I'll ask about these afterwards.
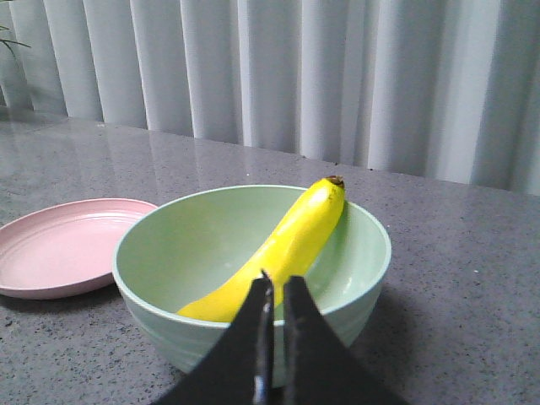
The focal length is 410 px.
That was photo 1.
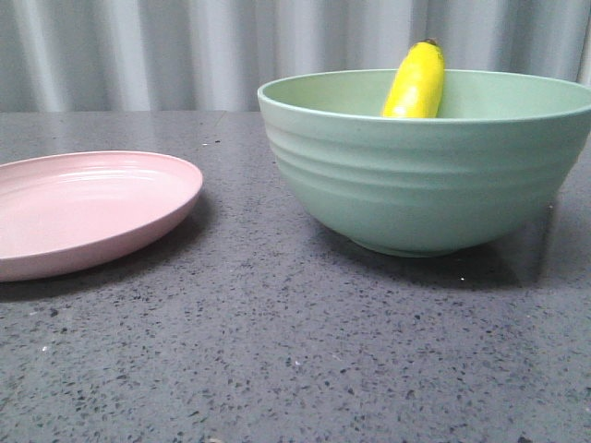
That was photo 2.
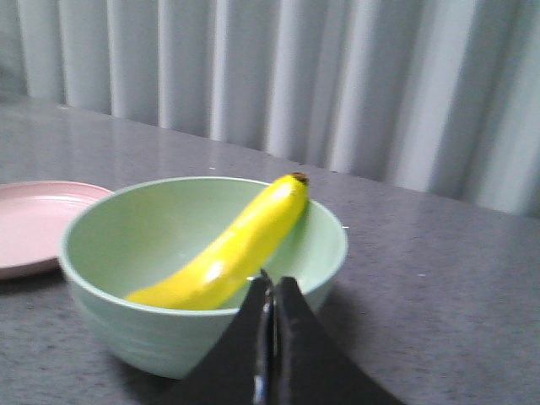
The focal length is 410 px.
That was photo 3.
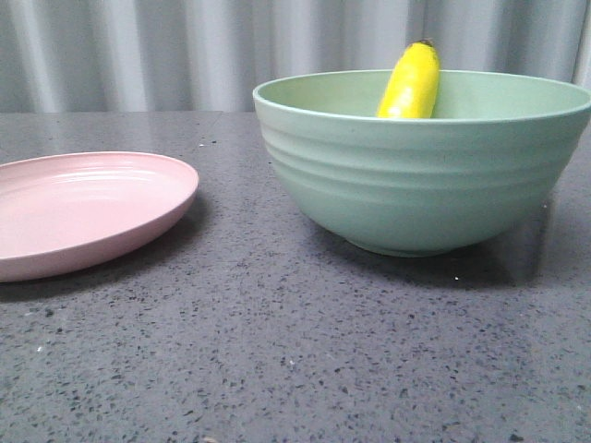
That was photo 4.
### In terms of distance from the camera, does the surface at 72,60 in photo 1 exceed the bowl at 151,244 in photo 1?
yes

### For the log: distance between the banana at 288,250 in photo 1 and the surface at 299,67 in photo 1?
~492 millimeters

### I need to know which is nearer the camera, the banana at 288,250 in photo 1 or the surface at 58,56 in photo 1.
the banana at 288,250 in photo 1

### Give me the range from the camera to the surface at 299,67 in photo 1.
~732 millimeters

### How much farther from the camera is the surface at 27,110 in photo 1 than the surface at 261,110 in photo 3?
460 millimeters

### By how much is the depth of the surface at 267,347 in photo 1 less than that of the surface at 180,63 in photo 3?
737 millimeters

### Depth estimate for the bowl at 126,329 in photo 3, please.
~225 millimeters

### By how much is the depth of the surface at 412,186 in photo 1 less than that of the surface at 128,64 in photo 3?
259 millimeters

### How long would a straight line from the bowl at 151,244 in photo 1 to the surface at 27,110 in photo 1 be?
~1143 millimeters

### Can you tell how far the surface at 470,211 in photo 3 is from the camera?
~599 millimeters

